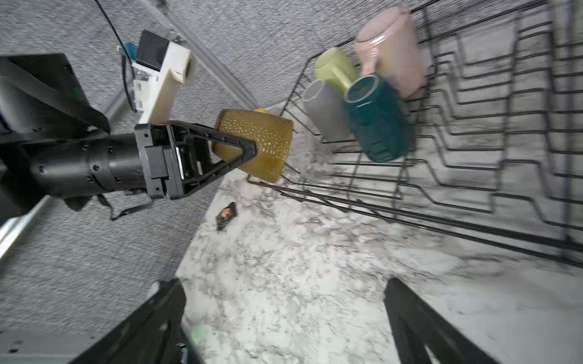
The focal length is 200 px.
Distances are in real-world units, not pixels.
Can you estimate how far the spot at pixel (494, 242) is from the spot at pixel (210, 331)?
0.529 m
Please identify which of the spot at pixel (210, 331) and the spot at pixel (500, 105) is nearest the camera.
The spot at pixel (500, 105)
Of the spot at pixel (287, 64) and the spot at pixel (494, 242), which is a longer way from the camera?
The spot at pixel (287, 64)
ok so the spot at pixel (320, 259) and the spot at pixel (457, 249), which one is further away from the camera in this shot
The spot at pixel (320, 259)
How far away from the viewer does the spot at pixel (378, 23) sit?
0.319 m
